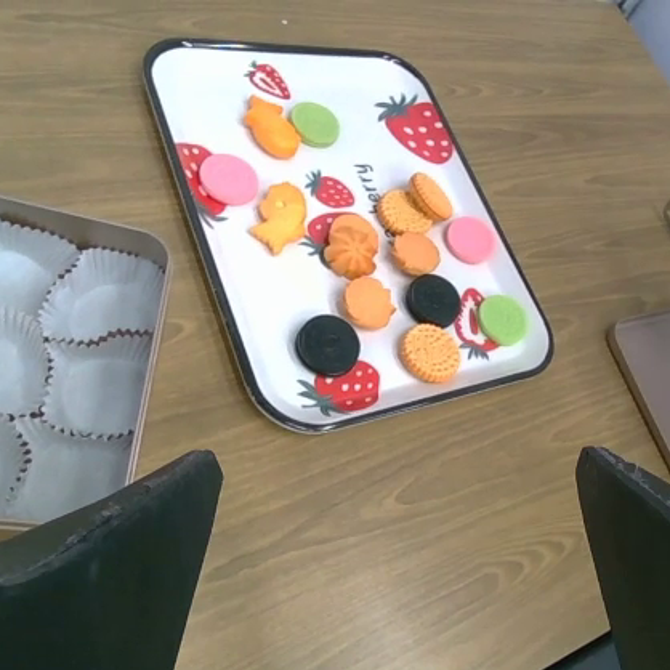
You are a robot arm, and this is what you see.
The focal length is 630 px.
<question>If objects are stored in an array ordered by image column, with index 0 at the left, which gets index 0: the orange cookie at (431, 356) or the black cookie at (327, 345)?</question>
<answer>the black cookie</answer>
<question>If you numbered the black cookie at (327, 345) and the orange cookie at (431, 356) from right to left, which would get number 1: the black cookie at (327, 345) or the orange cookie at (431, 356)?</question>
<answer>the orange cookie</answer>
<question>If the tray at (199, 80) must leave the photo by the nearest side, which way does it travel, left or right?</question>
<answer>left</answer>
